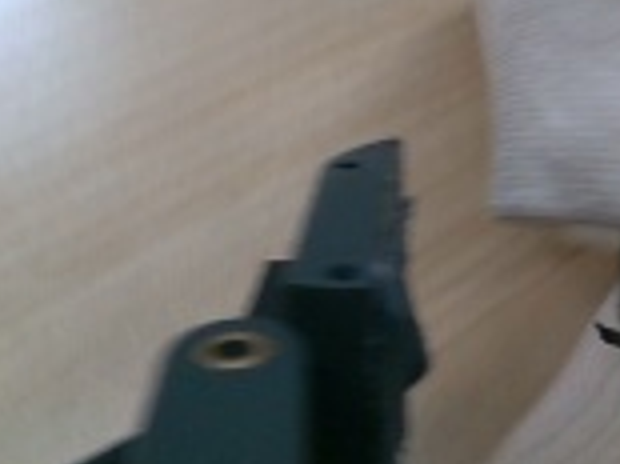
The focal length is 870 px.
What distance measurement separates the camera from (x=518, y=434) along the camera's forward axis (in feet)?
0.435

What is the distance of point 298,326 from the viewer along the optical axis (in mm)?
79

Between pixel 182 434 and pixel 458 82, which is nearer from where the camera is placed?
pixel 182 434

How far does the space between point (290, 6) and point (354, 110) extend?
0.034 meters

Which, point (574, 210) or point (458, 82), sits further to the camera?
point (458, 82)

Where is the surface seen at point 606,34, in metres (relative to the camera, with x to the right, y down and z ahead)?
(0.030, -0.020, 0.085)

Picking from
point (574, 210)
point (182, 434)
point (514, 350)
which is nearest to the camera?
point (182, 434)

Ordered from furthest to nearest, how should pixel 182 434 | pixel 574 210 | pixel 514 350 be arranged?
pixel 514 350
pixel 574 210
pixel 182 434

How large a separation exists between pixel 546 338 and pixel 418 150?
0.046 metres

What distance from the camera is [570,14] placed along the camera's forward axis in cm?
8.8

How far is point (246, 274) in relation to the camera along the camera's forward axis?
0.149m

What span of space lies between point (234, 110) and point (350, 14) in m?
0.039

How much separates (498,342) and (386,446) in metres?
0.065

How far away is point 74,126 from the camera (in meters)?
0.168

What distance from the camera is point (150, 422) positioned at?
0.068m

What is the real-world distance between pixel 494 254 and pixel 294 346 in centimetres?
8.5

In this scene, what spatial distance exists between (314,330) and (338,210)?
1.7 centimetres

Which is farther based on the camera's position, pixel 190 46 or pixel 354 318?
pixel 190 46

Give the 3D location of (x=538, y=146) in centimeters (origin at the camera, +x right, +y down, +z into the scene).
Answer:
(2.4, -0.9, 9.0)

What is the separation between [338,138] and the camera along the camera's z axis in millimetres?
168

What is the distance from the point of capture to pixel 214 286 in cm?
14.8

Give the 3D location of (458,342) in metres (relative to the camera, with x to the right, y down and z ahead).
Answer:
(0.025, 0.018, 0.142)

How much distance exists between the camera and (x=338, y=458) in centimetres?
8.2
